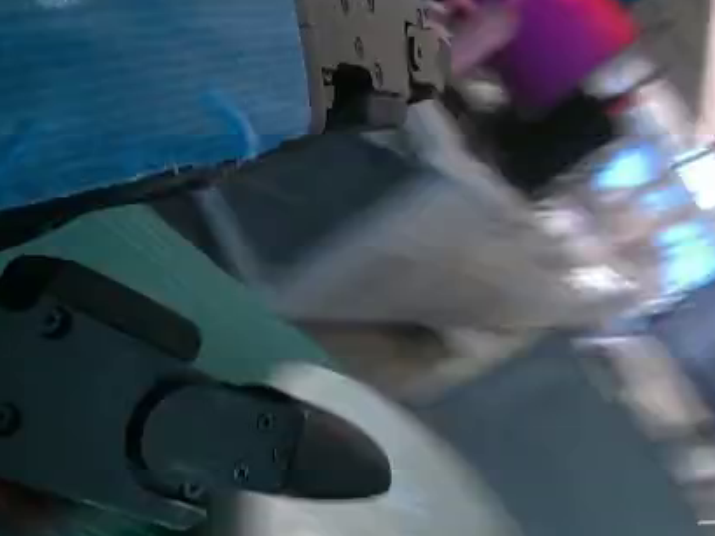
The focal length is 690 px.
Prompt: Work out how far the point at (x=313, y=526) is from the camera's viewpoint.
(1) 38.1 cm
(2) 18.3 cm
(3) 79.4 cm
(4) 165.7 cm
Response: 1

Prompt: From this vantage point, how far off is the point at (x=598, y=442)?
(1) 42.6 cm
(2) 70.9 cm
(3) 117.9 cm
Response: 3

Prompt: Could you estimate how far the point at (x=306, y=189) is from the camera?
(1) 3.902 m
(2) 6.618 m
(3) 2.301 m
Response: 3

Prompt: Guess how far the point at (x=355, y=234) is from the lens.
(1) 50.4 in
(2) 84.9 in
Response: 2

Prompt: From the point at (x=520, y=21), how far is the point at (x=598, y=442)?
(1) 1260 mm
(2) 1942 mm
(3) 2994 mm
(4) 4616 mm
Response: 1

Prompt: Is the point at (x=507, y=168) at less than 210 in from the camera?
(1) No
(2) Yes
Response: 2

